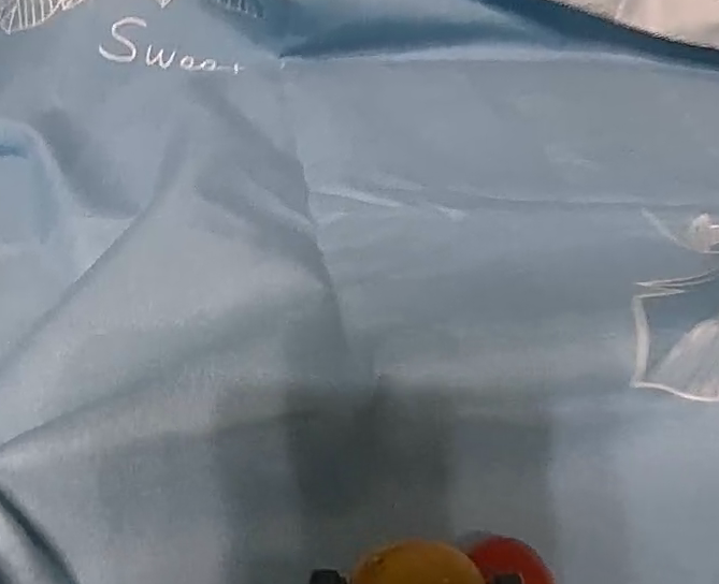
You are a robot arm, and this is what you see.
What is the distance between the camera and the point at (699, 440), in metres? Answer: Approx. 0.187 m
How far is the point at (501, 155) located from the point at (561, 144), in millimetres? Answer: Approx. 39 mm
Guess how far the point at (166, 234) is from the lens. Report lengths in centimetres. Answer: Approx. 21.2 cm
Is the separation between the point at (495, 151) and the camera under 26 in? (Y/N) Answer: Y
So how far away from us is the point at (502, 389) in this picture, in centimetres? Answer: Approx. 17.8 cm
